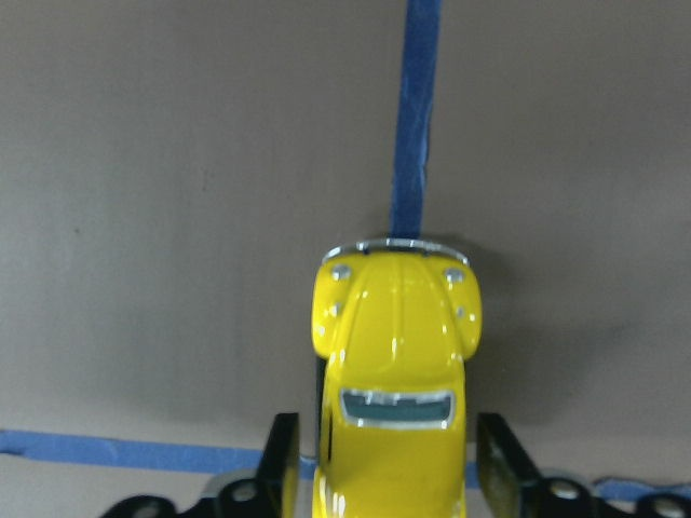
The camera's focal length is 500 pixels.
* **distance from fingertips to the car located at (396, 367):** 1.6 inches
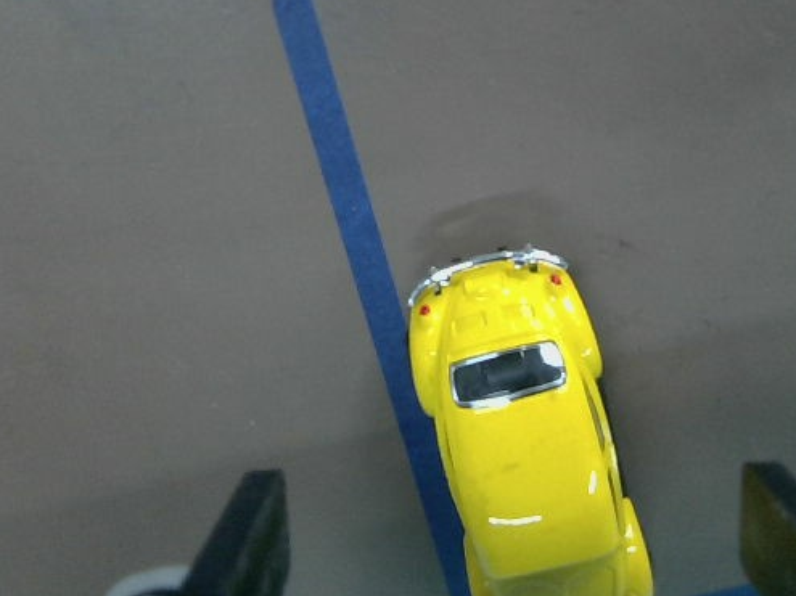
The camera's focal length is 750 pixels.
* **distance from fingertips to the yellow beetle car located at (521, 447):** 0.3 inches
